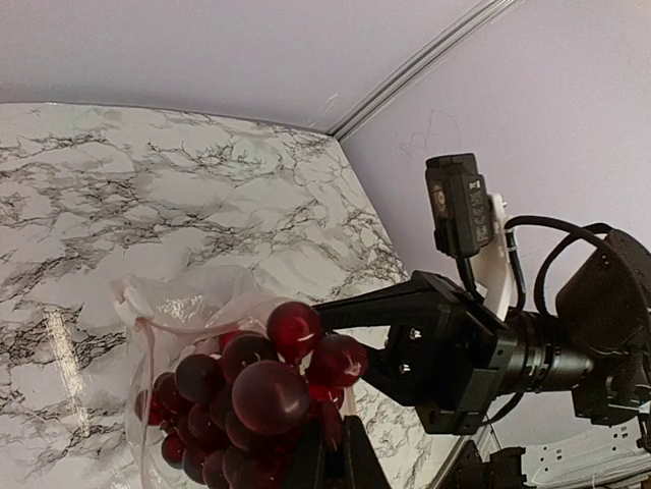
Of the spot at pixel (162, 142) and the spot at pixel (297, 231), the one nearer the lens is the spot at pixel (162, 142).
The range from the camera to the spot at pixel (493, 391) is 6 inches.
In camera coordinates, the spot at pixel (312, 235) has a depth of 22 inches.
